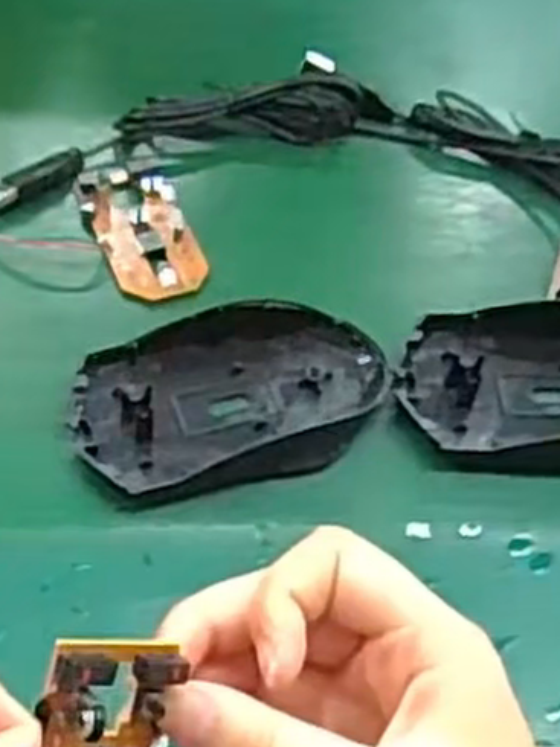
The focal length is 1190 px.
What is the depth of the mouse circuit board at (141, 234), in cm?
47.7
